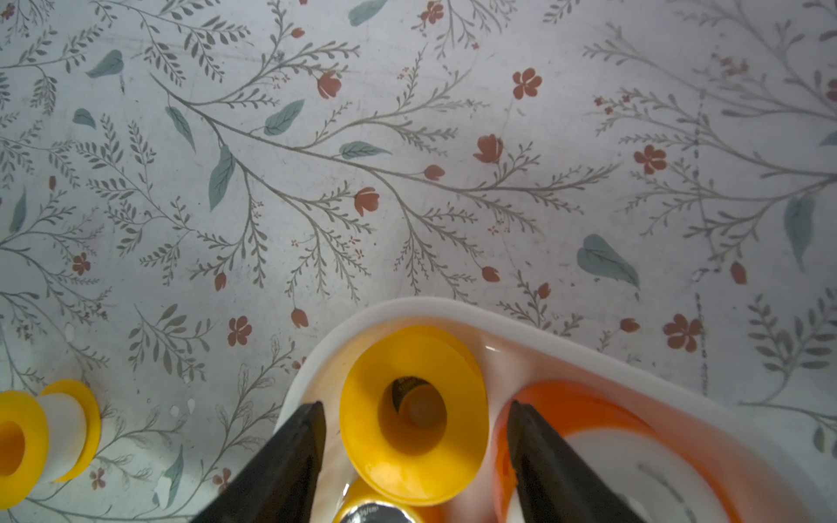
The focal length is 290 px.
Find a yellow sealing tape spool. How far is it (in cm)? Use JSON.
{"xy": [416, 460], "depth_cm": 11.2}
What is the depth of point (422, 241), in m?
0.165
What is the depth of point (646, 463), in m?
0.093
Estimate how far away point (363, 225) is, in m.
0.172
